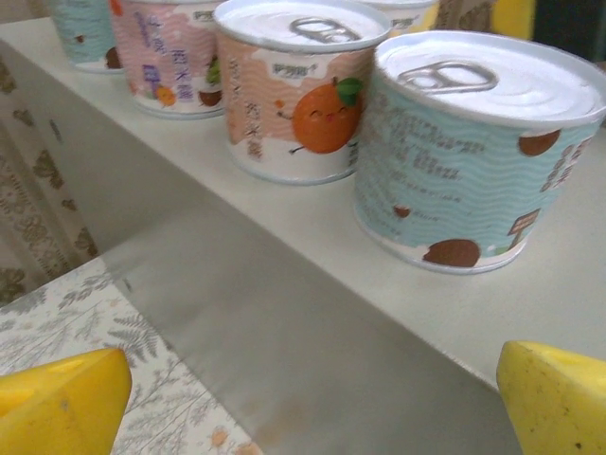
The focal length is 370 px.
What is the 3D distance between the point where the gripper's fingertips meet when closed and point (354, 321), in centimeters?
4.7

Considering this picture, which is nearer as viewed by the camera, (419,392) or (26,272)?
(419,392)

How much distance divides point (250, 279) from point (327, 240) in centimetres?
5.6

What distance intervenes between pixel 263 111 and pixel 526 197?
0.10m

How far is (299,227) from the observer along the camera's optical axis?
151mm

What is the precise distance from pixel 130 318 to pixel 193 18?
44.4 cm

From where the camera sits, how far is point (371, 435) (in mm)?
178

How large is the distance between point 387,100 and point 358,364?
10.3 centimetres

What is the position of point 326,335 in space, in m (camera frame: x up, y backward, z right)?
(-0.046, -0.158, 0.009)

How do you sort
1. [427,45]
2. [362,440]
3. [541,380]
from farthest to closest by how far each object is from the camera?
1. [362,440]
2. [427,45]
3. [541,380]

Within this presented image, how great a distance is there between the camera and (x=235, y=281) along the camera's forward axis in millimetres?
200

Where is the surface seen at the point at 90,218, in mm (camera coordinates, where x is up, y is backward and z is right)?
(11, -412, -243)

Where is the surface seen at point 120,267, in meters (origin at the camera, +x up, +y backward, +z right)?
(-0.047, -0.434, -0.219)

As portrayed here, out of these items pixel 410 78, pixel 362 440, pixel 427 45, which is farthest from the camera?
pixel 362 440

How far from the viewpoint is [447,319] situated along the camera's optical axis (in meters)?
0.12

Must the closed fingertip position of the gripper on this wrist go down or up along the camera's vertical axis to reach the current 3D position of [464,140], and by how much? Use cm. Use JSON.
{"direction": "up", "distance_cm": 5.9}

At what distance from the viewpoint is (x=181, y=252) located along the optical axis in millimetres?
242

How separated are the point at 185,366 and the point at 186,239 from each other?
305 mm

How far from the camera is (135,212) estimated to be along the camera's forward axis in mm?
270

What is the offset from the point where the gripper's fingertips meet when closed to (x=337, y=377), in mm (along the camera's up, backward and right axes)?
(-35, -78, 13)

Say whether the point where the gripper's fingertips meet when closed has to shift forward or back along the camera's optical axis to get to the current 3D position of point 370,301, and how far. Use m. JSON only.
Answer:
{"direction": "forward", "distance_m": 0.033}

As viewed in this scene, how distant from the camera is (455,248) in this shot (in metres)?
0.13

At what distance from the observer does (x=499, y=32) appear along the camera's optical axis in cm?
21.7

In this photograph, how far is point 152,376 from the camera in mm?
452

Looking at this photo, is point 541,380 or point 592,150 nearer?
point 541,380

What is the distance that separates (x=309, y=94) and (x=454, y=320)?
9.7 centimetres

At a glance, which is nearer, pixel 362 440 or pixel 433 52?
pixel 433 52
